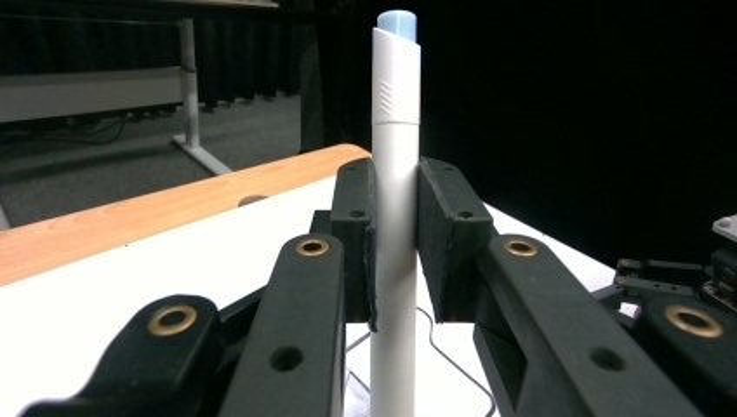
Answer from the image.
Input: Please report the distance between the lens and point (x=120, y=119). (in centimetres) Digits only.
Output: 203.2
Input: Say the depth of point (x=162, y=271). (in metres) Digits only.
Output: 0.320
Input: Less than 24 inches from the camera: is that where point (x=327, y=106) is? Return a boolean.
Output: false
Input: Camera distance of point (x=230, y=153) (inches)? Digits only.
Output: 75.0
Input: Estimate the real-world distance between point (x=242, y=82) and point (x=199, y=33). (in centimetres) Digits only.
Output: 41.4
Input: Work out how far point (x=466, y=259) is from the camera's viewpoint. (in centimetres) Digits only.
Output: 7.9
